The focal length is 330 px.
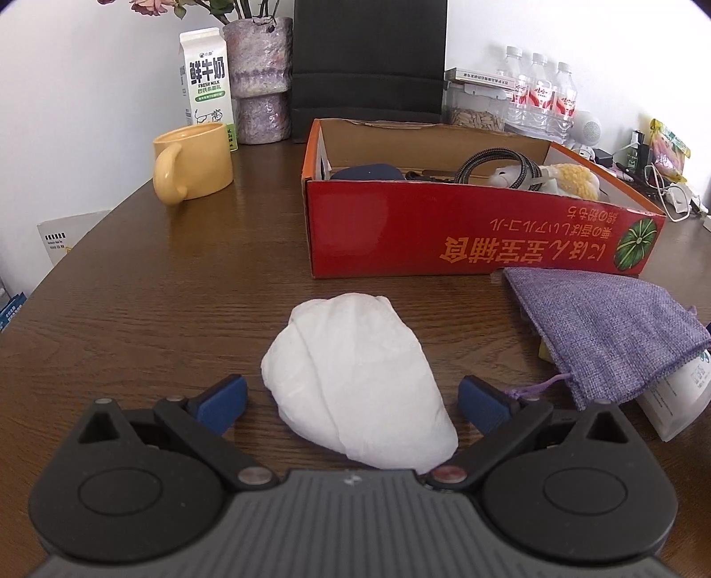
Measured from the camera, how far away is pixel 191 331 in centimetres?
18.6

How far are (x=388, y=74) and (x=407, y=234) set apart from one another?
41.6 cm

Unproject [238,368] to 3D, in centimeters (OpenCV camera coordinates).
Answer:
(-6.1, 3.8, 16.7)

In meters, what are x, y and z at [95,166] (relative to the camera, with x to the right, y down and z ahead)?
(-0.682, -0.343, 0.629)

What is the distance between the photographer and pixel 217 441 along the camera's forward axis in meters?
0.07

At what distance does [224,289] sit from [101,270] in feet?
0.47

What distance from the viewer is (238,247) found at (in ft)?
0.85

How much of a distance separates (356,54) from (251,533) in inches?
23.20

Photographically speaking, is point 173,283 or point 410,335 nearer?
point 410,335

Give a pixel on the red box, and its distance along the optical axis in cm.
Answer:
(467, 231), 20.4 cm

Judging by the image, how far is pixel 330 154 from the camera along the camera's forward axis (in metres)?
0.38

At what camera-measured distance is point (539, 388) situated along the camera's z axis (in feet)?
0.48

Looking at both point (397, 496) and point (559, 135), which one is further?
point (559, 135)

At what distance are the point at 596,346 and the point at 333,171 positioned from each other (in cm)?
34.3

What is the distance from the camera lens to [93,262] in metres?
0.25

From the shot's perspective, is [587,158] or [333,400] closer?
[333,400]

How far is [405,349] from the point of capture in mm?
166

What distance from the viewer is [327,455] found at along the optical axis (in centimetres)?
13.2
